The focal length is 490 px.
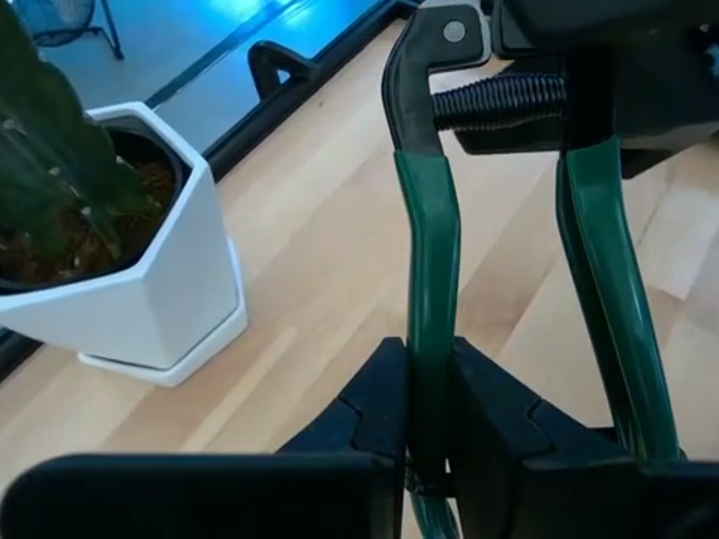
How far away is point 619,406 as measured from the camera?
0.300ft

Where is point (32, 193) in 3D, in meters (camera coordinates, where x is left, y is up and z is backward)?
(0.155, 0.036, -0.234)

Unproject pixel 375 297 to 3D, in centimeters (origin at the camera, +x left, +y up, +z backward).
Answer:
(-1.2, -2.1, -37.2)

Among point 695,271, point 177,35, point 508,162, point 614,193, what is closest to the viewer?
point 614,193

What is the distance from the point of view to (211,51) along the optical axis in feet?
6.62

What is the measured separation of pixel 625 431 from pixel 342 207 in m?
0.35

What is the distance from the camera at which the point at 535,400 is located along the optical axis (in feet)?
0.24

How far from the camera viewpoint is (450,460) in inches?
3.50

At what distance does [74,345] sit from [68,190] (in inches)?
4.03

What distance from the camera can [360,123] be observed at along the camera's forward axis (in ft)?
1.55

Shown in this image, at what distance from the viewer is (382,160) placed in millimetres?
445

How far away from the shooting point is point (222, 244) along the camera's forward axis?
0.31 m

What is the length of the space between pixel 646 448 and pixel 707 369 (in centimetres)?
29.5

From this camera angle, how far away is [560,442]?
0.198 feet

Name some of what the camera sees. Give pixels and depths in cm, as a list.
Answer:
- pruning shears (430, 256): 9.6 cm

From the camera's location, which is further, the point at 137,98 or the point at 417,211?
the point at 137,98

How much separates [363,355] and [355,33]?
365 millimetres

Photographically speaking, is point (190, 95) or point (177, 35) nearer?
point (190, 95)
